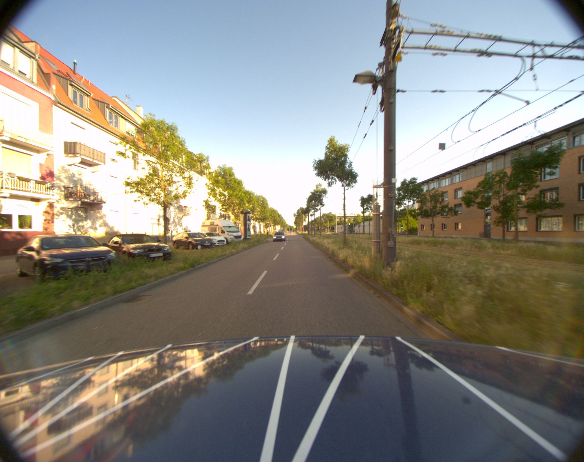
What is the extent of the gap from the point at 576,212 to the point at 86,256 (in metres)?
43.2

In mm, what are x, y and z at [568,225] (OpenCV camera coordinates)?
(32978, -968, 24543)

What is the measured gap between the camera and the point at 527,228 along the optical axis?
28.9 meters

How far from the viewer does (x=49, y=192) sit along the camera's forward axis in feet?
45.2

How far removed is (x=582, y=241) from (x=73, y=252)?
43.3 m

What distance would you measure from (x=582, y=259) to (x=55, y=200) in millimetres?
29181

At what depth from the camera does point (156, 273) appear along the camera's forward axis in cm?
762

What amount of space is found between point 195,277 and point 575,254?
16.6 m

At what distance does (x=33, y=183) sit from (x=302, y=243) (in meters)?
22.4

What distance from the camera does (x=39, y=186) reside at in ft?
43.5

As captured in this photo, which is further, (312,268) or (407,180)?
(407,180)

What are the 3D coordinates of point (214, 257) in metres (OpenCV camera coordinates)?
(-4.50, 1.41, 11.70)

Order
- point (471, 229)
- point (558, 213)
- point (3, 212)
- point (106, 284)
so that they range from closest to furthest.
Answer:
point (106, 284) < point (3, 212) < point (558, 213) < point (471, 229)

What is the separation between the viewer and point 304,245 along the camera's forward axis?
23397 mm

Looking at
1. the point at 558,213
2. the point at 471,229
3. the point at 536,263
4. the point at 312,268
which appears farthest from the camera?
the point at 471,229

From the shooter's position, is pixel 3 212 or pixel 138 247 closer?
pixel 138 247

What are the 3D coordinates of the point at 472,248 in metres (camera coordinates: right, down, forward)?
(12.37, 1.07, 14.13)

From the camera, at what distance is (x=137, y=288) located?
5.78 metres

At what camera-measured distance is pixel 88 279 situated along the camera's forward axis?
18.7 feet

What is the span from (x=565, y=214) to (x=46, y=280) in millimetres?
44248

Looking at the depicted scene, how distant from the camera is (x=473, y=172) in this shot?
124ft

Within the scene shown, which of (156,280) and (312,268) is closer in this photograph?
(156,280)

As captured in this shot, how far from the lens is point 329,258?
11311 mm
